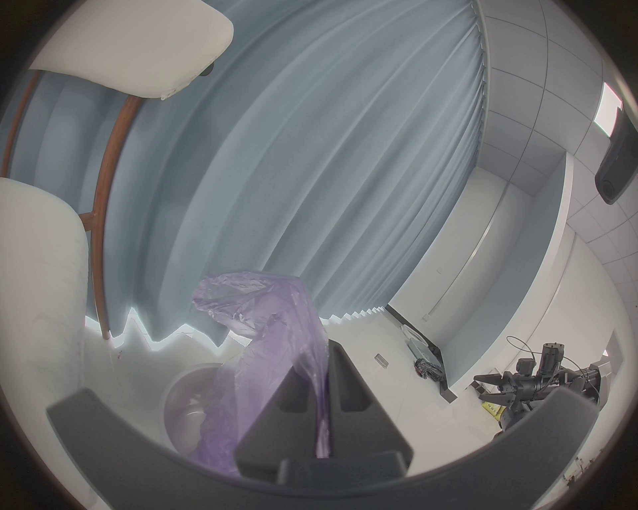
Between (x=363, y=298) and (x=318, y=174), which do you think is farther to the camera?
(x=363, y=298)

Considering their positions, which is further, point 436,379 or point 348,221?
point 436,379

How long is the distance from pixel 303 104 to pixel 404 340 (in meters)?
2.129

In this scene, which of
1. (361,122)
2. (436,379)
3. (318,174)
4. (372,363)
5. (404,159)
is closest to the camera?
(318,174)

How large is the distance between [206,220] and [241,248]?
117 millimetres

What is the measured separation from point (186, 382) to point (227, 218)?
1.252 feet

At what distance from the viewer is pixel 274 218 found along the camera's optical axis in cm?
41.1

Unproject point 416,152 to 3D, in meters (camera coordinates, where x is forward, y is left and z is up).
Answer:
(0.634, -0.438, 0.460)

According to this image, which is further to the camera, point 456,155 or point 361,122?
point 456,155

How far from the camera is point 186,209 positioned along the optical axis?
268 mm

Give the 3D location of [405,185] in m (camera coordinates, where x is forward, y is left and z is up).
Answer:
(0.789, -0.445, 0.359)

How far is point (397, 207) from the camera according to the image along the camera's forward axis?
852 millimetres

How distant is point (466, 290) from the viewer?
1.939m

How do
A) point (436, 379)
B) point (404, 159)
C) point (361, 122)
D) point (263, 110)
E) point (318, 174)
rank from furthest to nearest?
point (436, 379) → point (404, 159) → point (361, 122) → point (318, 174) → point (263, 110)

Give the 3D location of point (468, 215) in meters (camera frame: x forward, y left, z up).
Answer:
(2.023, -2.236, 0.603)

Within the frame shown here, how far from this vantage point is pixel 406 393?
2.830 ft

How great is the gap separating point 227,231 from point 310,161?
27.5 centimetres

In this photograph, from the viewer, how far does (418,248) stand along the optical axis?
5.617ft

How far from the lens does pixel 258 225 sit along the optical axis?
1.355 ft

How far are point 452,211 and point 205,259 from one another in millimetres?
2971

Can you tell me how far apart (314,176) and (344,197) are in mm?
167

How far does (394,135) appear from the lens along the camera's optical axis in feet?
1.596

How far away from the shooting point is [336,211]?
53.9 cm
